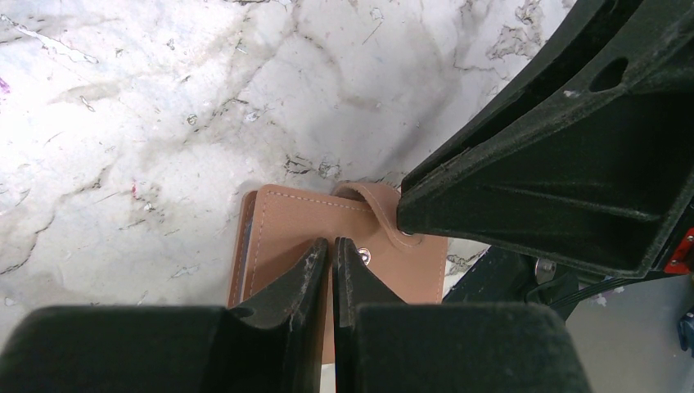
The range from the camera to the surface at (181, 99) is 0.131 m.
distance from the surface at (633, 275) to the surface at (67, 191) is roughly 0.183 m
The camera's distance to the surface at (380, 46) is greater than its distance to the surface at (67, 191) by 0.062 m.
Relative to the camera, the surface at (633, 275) sits at a depth of 0.109 m.
From the lens, the surface at (454, 204) is about 0.124 m away.
The surface at (119, 299) is at a depth of 0.127 m.
The surface at (119, 299) and the surface at (181, 99) sit about 0.076 m from each other.
From the look of it, the surface at (110, 137) is 0.120 m from the camera.
